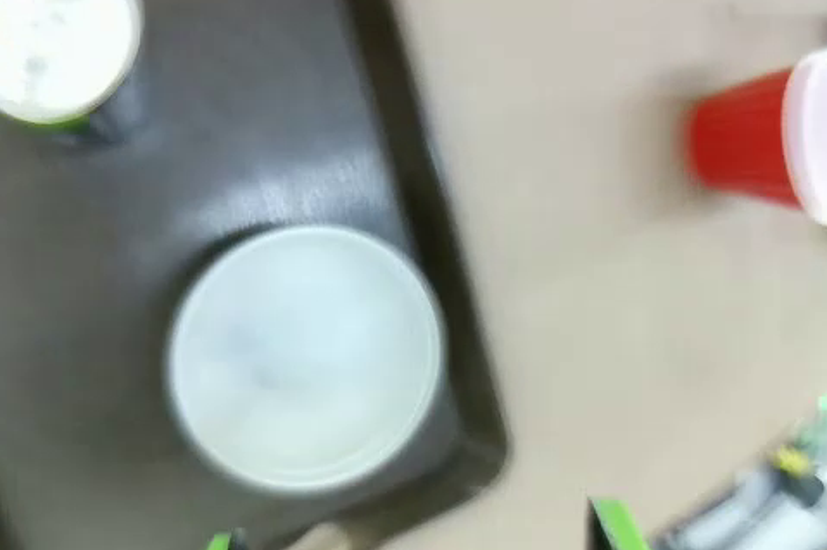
How broad is the bowl?
A. 13.7 centimetres
B. 7.0 centimetres
A
Kindly provide the distance between the can near x=54, y=38 and the bowl near x=304, y=357.
A. 32.7 centimetres
B. 19.7 centimetres
B
